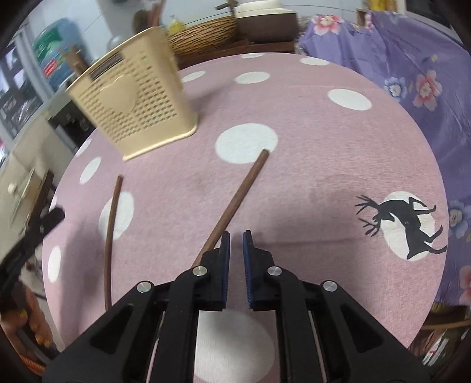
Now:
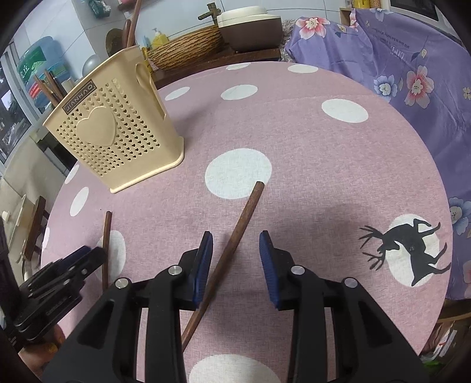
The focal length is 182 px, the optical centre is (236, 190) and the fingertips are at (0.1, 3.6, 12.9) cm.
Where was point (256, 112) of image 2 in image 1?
[267, 95]
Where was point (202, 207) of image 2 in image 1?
[211, 169]
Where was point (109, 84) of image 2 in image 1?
[136, 56]
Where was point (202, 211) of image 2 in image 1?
[211, 172]
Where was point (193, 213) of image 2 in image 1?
[203, 174]
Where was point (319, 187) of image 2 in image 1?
[319, 158]
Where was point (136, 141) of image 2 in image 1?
[155, 110]
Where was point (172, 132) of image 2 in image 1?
[187, 106]
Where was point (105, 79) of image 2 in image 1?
[133, 51]
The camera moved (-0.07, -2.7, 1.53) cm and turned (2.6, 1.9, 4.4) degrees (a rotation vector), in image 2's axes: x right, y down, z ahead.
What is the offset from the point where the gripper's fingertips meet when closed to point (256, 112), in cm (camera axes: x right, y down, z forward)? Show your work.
Same point in image 1: (267, 95)
Lens distortion: too large to triangulate
Depth by eye ≈ 24.4 cm
Right of the camera ≈ 3.0 cm
Down from the camera ≈ -11.2 cm
From the fingertips = (right, down, depth) - fingertips = (3.0, -11.2, 24.4) - (0.1, 3.6, 12.9) = (2.9, -14.8, 11.5) cm
Would closing now pinch that exact spot? no
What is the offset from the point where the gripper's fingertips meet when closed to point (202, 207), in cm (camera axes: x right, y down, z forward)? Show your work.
Same point in image 1: (211, 169)
Lens distortion: small
Without the rotation = (211, 169) rotated by (-2.6, -1.9, -4.4) degrees = (204, 179)
Disparity in y = 179 - 207 = -28 px
Pixels from centre = 179 - 190 = -11 px
Depth = (focal length × move down - pixels from centre × move ahead) / disparity = (182 × (-2.7) - (-11) × 1.53) / (-28) = (-491.4 - (-16.83)) / (-28) = -474.57 / (-28) = 16.9 cm
Right of the camera = (x - centre x) × depth / focal length = (202 - 236) × 16.9 / 182 = -3.2 cm
Down from the camera = (y - centre y) × depth / focal length = (207 - 190) × 16.9 / 182 = 1.6 cm
From the fingertips = (right, down, depth) - fingertips = (-3.2, 1.6, 16.9) - (0.1, 3.6, 12.9) = (-3.3, -2.0, 4.0) cm
Would closing now pinch that exact spot? no
